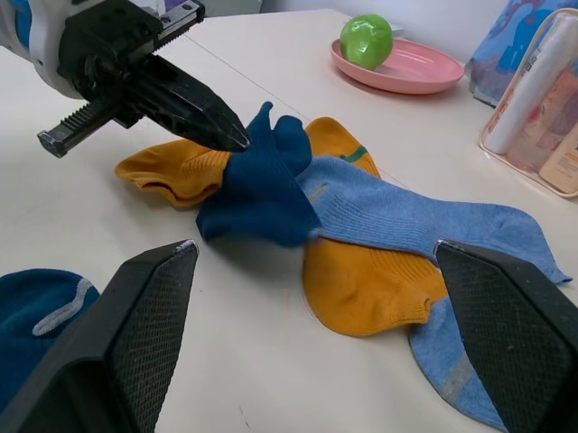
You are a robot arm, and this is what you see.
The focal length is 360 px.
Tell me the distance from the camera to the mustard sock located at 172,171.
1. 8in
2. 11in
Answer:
2
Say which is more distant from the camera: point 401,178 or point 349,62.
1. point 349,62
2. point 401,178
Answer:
1
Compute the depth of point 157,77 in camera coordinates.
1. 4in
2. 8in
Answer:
2
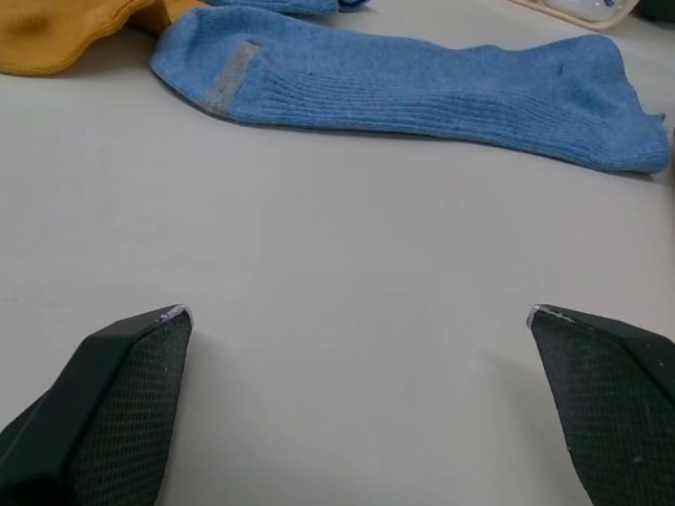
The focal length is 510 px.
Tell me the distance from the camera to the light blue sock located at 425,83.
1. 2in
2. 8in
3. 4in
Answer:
2
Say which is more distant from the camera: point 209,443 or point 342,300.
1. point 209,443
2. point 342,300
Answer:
2
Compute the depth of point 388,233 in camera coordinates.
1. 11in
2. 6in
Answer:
2
